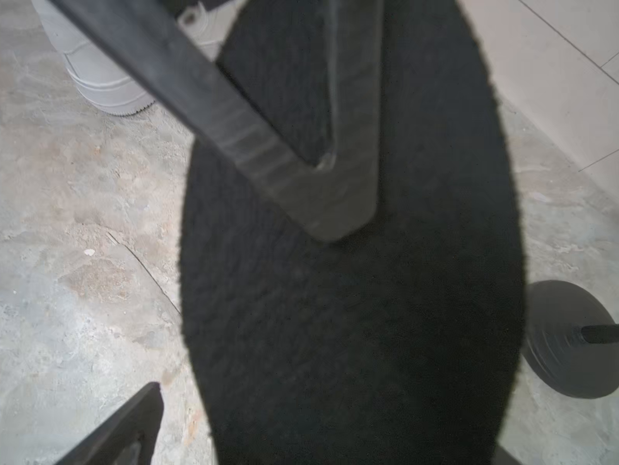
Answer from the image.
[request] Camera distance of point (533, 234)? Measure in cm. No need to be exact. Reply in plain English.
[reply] Looking through the camera, point (533, 234) is about 37 cm away.
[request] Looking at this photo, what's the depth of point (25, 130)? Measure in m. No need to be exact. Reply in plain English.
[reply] Point (25, 130) is at a depth of 0.27 m.
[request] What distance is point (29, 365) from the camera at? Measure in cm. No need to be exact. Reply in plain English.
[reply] Seen from the camera, point (29, 365) lies at a depth of 20 cm.
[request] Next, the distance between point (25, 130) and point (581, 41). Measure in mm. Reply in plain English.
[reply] The straight-line distance between point (25, 130) and point (581, 41) is 692 mm.
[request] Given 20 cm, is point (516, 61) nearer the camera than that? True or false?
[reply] False.
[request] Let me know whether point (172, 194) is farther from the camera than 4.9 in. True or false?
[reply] True.
